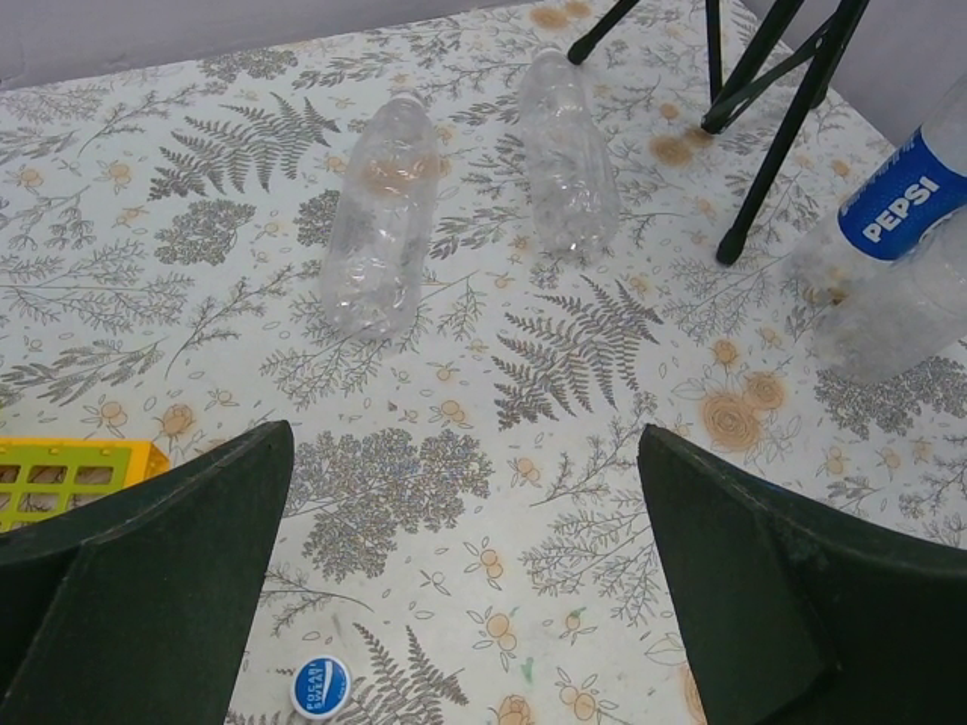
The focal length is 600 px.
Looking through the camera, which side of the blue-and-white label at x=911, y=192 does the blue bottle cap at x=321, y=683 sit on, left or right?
left
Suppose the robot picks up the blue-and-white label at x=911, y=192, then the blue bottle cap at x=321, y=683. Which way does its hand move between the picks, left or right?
left
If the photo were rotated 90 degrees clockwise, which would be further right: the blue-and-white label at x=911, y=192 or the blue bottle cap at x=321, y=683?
the blue-and-white label
